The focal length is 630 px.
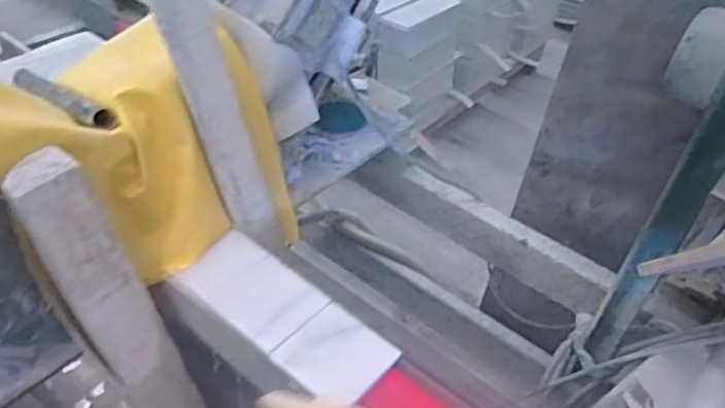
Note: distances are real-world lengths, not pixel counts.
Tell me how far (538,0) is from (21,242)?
2409mm

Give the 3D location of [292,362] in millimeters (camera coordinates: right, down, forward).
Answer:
(-73, 166, 655)

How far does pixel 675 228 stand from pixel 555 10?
75.60 inches

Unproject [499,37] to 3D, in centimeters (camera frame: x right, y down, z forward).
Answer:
(49.8, -60.2, 226.6)

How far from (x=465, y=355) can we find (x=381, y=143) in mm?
765

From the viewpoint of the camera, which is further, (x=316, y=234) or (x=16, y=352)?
(x=316, y=234)

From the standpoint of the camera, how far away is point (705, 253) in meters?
0.723

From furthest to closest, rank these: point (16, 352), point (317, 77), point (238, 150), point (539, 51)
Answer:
point (539, 51), point (317, 77), point (238, 150), point (16, 352)

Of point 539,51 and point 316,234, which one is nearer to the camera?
point 316,234

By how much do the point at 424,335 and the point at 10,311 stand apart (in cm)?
121.4

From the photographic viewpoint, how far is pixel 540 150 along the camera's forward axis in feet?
4.566

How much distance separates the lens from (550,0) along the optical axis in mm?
2563

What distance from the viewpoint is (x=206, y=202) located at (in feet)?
2.475

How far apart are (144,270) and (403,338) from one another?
1104mm

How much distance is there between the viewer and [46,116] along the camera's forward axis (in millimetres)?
684

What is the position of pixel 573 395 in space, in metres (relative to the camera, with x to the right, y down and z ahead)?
(0.389, 0.353, 1.155)

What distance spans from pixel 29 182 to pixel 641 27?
1.037m

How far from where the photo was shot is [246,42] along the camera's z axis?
762 mm

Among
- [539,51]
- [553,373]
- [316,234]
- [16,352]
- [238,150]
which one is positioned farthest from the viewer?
[539,51]

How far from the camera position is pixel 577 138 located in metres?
1.336

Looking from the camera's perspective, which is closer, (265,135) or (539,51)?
(265,135)

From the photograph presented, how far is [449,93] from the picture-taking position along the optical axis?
6.930ft

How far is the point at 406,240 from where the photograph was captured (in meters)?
1.858
